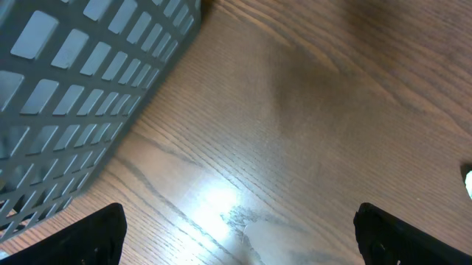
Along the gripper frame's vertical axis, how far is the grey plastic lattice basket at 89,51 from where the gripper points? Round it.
Shift 2 inches up.
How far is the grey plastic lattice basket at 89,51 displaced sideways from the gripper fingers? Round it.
4 inches left, approximately.
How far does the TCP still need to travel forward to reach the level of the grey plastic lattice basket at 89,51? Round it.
I'd say 4 inches.
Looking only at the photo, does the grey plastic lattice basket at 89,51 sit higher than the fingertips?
Yes.
